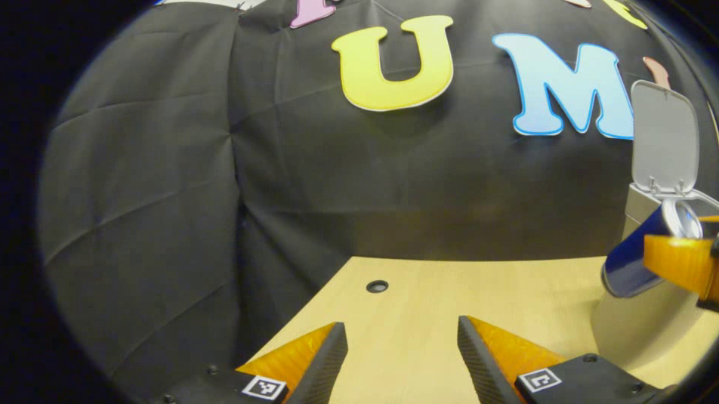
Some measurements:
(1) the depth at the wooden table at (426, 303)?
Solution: approximately 463 millimeters
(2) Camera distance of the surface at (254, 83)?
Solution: approximately 735 millimeters
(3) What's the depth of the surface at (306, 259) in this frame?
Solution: approximately 780 millimeters
